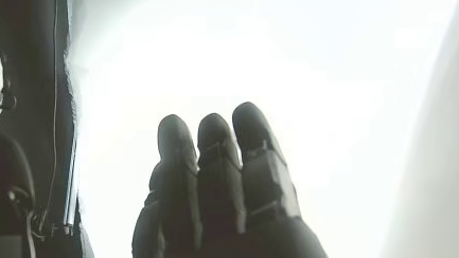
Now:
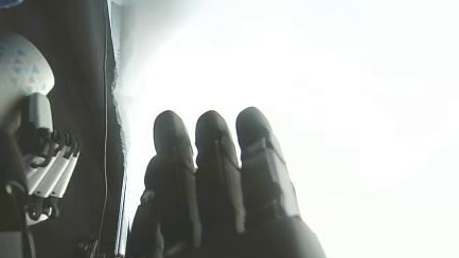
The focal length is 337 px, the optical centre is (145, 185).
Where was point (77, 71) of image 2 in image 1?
[27, 37]
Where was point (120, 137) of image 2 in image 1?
[71, 107]
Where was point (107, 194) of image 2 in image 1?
[56, 163]
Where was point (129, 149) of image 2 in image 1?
[80, 119]
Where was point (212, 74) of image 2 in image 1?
[164, 51]
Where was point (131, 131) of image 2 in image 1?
[83, 102]
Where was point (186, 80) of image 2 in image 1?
[138, 55]
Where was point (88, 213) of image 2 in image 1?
[37, 182]
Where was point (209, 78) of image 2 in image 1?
[161, 55]
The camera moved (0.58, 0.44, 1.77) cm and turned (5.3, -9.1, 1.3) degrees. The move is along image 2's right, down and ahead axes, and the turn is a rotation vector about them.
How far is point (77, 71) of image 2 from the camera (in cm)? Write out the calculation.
Same point in image 1: (27, 37)
Lens distortion: small
With the camera's turn undone = (27, 37) rotated by (-5.3, 9.1, -1.3) degrees = (85, 80)
Parallax in y = 80 - 71 = 9 px, too small to triangulate
Depth by eye: about 48.4 cm
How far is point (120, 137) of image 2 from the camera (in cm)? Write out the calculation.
Same point in image 1: (71, 107)
Lens distortion: small
With the camera's turn undone = (71, 107) rotated by (-5.3, 9.1, -1.3) degrees = (125, 142)
Parallax in x = 125 - 120 = 5 px, too small to triangulate
Depth by eye: about 53.7 cm
